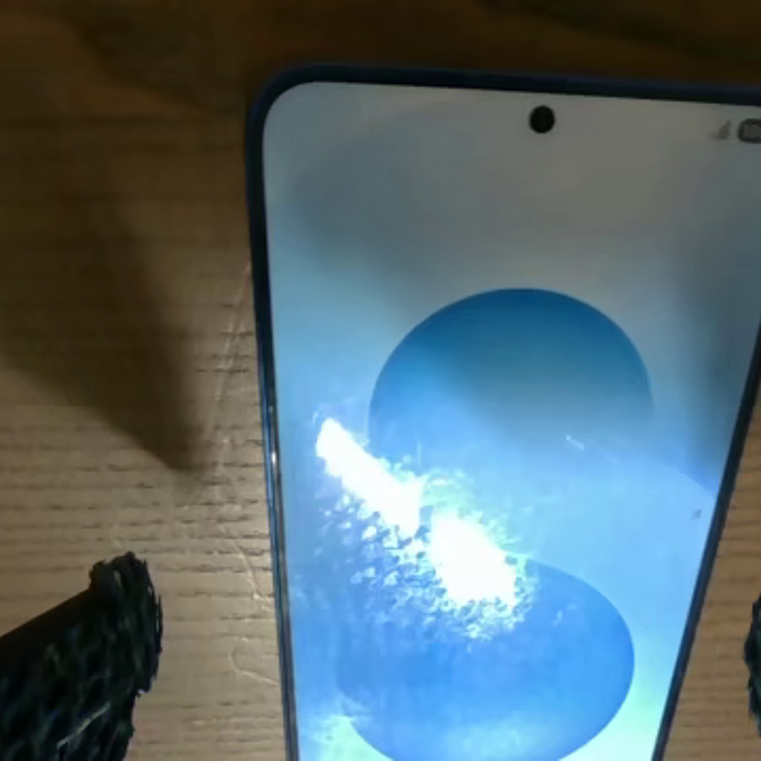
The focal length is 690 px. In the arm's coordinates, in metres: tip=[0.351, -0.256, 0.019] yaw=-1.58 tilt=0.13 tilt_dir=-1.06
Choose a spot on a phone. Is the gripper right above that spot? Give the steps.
Phone: at (510, 423)
Spot straight below the gripper: (432, 537)
Offset right in the image ~ 0.012 m
Offset up in the image ~ 0.021 m
Image right, in the arm's axes = (cos(yaw), sin(yaw)) = (cos(-1.58), sin(-1.58)) = (-0.009, -1.000)
Image up, in the arm's axes = (-sin(yaw), cos(yaw)) = (1.000, -0.009)
Move = offset right * image right + offset up * image up = 0.012 * (-0.009, -1.000) + 0.021 * (1.000, -0.009) = (0.021, -0.012) m
Target = tip + move = (0.351, -0.256) + (0.021, -0.012) = (0.372, -0.268) m
Length of the move = sqrt(0.021**2 + (-0.012)**2) = 0.024 m
Lined up (within 0.02 m)? 0.024 >= 0.02, so no
